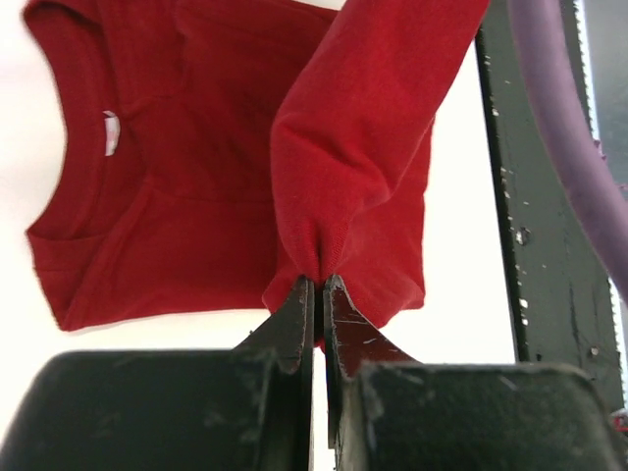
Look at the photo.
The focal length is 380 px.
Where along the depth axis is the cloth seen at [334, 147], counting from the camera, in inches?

I'd estimate 5.6in.

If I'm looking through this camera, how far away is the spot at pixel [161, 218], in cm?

The spot at pixel [161, 218] sits about 26.8cm away.

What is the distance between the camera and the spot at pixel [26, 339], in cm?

It's roughly 24.8cm from the lens.

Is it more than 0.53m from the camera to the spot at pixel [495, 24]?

no

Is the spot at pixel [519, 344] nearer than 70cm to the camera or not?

yes

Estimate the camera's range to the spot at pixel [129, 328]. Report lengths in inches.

Somewhere near 10.5in.

